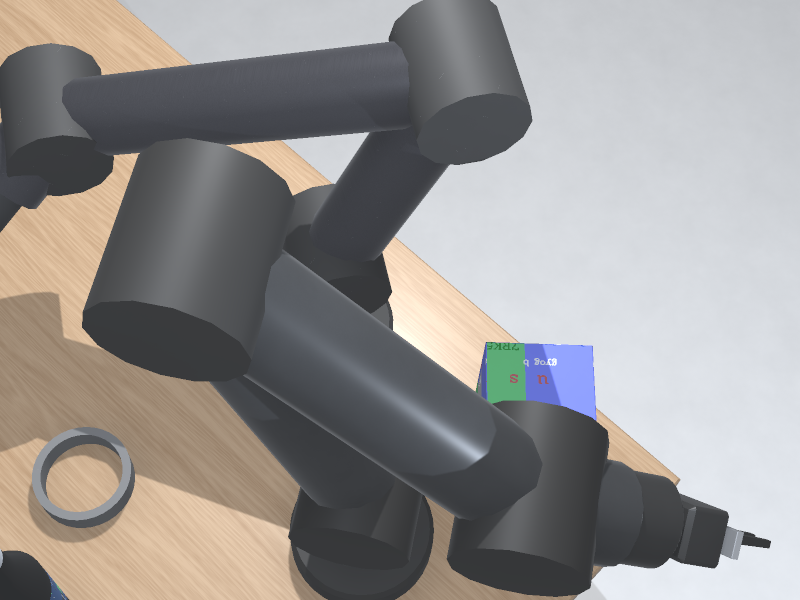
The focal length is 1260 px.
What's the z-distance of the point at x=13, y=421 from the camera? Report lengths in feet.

around 4.0 ft

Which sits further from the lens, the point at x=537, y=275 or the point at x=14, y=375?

the point at x=537, y=275

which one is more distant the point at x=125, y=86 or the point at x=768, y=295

the point at x=768, y=295

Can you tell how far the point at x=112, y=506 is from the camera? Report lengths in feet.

around 3.8 ft

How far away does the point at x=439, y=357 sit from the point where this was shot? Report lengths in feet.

around 4.2 ft

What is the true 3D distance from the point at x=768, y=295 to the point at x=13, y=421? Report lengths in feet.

around 4.2 ft

